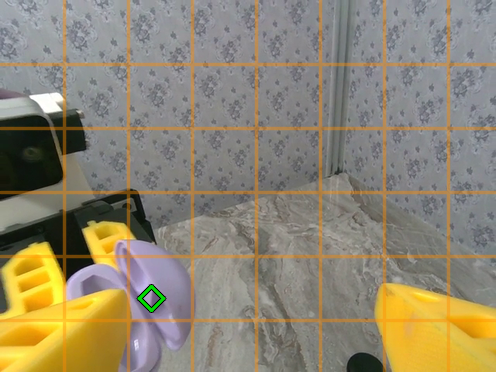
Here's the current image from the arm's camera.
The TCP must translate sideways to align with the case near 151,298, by 36 mm left.
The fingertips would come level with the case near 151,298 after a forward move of 10 mm.
